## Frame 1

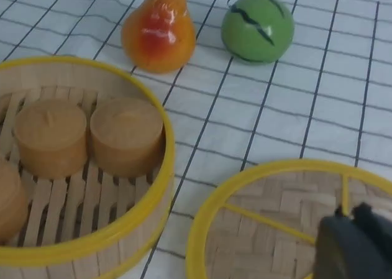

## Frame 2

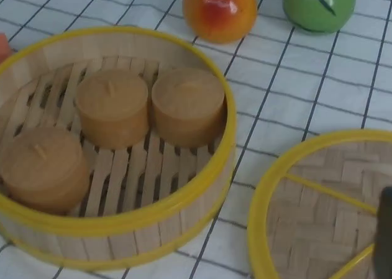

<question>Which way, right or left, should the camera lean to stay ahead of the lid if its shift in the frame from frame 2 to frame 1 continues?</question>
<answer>left</answer>
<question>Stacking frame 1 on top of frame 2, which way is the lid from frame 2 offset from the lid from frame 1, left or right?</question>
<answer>right</answer>
